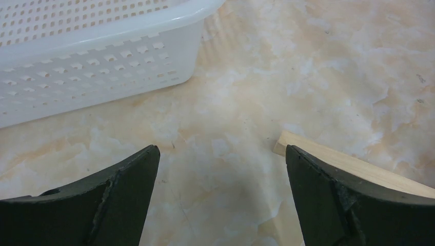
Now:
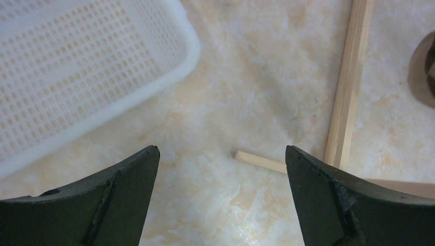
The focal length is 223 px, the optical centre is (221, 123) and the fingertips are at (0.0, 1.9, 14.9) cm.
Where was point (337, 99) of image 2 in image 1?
out of view
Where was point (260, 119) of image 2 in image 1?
[322, 96]
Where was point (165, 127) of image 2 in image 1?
[172, 93]
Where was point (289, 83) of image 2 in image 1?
[370, 52]
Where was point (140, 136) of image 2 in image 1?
[134, 100]
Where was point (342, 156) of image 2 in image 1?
out of view
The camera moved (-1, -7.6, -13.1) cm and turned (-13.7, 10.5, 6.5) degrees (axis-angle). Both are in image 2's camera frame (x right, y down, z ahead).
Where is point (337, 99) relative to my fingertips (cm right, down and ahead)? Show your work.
In image 1: out of view, so can't triangulate
Depth ≈ 34.1 cm
Right of the camera ≈ 18.0 cm
Down from the camera ≈ -3.7 cm
Offset = (right, down, depth) - fingertips = (18.0, -3.7, 34.1) - (0.0, 1.9, 14.9) = (18.0, -5.6, 19.2) cm
If I closed now, would that point be between the fingertips? no
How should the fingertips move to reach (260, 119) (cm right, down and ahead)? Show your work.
In image 1: (322, 96)
Lens distortion: small
With the camera's turn undone = (322, 96) rotated by (13.7, -10.5, -6.5) degrees = (274, 33)
Shift in y = 33 - 119 = -86 px
Pixels from centre = 33 - 123 = -90 px
Depth = (focal length * move down - pixels from centre * move ahead) / shift = (223 * (-7.6) - (-90) * (-13.1)) / (-86) = (-1694.8 - 1179) / (-86) = -2873.8 / (-86) = 33.4 cm
Right of the camera = (x - centre x) * depth / focal length = (260 - 221) * 33.4 / 223 = 5.8 cm
Down from the camera = (y - centre y) * depth / focal length = (119 - 123) * 33.4 / 223 = -0.6 cm
Offset = (right, down, depth) - fingertips = (5.8, -0.6, 33.4) - (0.0, 1.9, 14.9) = (5.8, -2.5, 18.5) cm
If I closed now, would that point be between the fingertips? no
